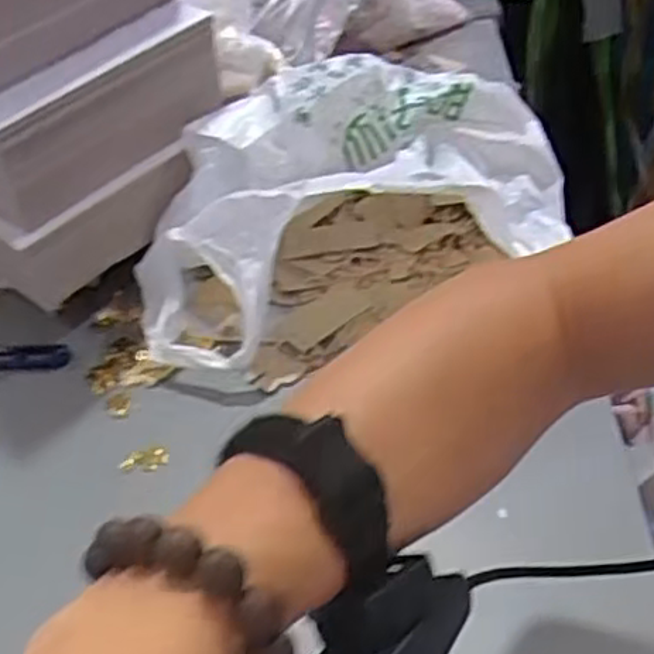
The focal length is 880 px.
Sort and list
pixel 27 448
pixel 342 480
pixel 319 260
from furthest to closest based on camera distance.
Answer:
pixel 319 260 > pixel 27 448 > pixel 342 480

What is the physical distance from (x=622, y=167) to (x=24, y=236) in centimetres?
92.0

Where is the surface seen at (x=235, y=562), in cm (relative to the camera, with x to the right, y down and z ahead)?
(-2.6, 6.6, 24.5)

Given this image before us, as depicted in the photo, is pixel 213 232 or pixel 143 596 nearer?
pixel 143 596

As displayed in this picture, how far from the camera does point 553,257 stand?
14.28 inches

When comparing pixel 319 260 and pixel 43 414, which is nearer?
pixel 43 414

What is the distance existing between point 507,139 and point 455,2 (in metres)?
0.40

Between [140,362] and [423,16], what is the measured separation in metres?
0.56

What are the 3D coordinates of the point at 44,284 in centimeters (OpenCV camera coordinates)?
(-20.4, -3.0, 63.5)

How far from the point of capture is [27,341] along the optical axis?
26.99 inches

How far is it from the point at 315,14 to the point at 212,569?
2.736 ft

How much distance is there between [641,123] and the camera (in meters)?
1.23

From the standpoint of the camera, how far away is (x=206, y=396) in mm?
607

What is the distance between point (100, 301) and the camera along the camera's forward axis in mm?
682

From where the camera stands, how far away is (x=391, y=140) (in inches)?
25.55

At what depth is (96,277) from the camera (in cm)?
67.2

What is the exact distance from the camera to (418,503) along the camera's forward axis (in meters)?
0.30

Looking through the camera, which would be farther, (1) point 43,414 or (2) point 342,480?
(1) point 43,414

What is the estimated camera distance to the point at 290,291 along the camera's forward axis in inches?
26.08

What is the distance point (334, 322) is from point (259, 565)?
394mm

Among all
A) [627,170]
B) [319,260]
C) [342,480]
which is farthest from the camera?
[627,170]

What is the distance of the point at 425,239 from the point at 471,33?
1.412 ft

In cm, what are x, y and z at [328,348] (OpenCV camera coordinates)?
(0.1, 1.5, 62.2)
